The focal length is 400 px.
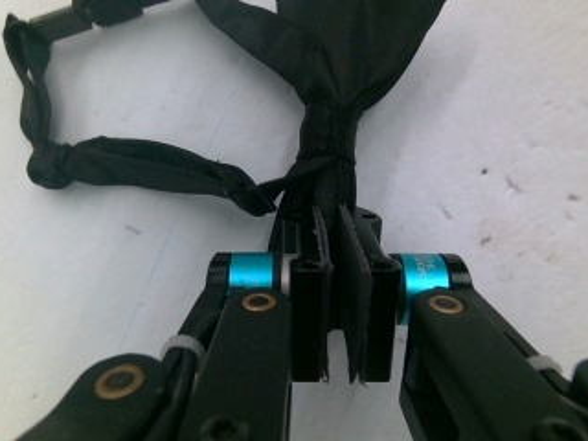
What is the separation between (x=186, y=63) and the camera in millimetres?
133

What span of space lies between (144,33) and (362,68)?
8.2 centimetres

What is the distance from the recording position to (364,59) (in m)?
0.10

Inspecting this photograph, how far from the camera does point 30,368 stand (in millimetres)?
125

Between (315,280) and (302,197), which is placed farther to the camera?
(302,197)

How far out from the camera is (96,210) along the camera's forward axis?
5.10 inches

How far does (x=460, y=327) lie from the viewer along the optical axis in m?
0.06

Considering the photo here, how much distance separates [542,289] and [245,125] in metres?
0.10

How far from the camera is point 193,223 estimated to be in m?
0.12

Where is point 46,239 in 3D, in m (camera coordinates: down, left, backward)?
(0.006, 0.082, -0.130)

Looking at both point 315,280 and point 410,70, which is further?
point 410,70

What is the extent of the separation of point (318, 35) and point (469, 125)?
0.05 m

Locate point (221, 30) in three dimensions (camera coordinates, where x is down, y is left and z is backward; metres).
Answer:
(-0.058, 0.022, -0.122)

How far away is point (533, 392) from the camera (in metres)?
0.05

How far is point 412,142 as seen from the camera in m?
0.12

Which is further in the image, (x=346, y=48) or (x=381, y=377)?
(x=346, y=48)

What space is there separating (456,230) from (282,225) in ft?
0.18

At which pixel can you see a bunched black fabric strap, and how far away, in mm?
[324, 147], 97 mm
